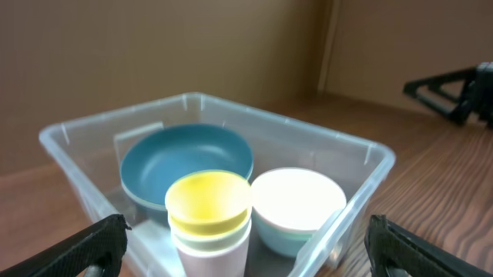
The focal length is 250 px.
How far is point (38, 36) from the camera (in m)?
0.446
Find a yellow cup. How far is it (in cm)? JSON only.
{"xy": [208, 200], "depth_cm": 24.8}
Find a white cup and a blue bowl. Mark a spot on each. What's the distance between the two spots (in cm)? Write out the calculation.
White cup: at (221, 262), depth: about 21.3 cm
Blue bowl: at (190, 148), depth: about 45.1 cm
Offset across the image: about 11.9 cm
Depth offset = 45.1 - 21.3 = 23.8 cm
Total distance = sqrt(offset across the image^2 + depth offset^2) = sqrt(11.9^2 + 23.8^2) = 26.6 cm
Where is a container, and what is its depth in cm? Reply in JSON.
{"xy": [88, 142], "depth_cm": 38.4}
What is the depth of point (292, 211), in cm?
28.8
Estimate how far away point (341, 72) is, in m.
1.008
